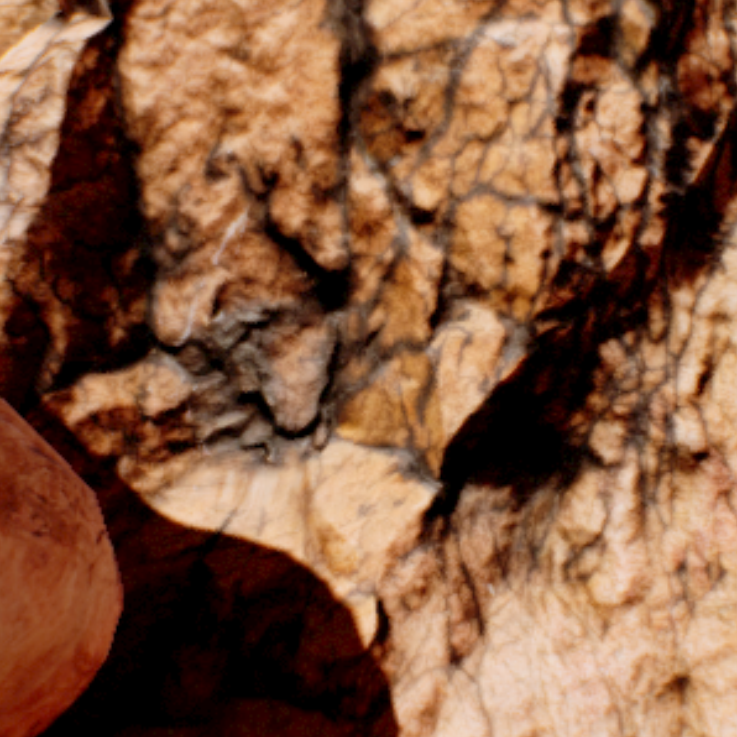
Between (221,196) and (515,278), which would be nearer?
(515,278)

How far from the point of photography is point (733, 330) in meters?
16.3

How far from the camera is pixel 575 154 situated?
582 inches

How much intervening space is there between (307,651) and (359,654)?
906 millimetres

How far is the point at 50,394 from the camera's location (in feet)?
51.2

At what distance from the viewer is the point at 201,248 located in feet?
58.1

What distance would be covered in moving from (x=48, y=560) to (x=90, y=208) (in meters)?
11.7

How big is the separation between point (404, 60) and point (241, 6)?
12.8 feet

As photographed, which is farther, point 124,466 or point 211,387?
point 211,387

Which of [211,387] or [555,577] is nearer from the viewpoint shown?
[555,577]

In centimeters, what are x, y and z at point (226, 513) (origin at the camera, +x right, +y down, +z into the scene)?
(-282, 294, 1611)

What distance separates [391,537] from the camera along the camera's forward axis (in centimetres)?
1473

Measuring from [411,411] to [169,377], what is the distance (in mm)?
5607

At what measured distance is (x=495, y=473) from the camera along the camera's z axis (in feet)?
52.6

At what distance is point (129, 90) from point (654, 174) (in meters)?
11.2

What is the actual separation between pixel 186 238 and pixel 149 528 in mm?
6330

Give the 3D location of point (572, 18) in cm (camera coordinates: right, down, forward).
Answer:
(395, -669, 1510)

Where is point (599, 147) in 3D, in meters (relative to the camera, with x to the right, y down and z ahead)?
(4.47, -4.23, 15.01)

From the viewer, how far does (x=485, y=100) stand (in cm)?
1509

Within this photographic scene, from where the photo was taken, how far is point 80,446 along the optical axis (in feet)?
51.5

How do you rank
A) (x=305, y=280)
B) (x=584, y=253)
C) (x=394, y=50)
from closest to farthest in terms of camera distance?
(x=584, y=253), (x=394, y=50), (x=305, y=280)

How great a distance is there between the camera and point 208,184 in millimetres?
17466

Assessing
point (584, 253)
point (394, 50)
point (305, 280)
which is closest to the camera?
point (584, 253)
